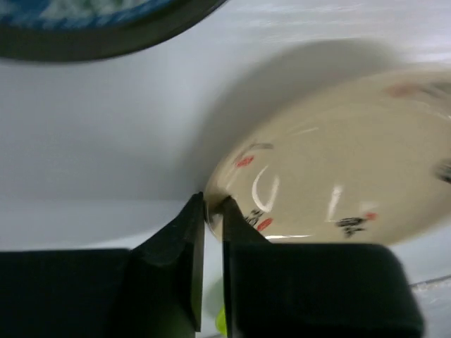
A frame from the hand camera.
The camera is 10 centimetres above the table.
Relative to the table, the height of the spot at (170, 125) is 0 centimetres.
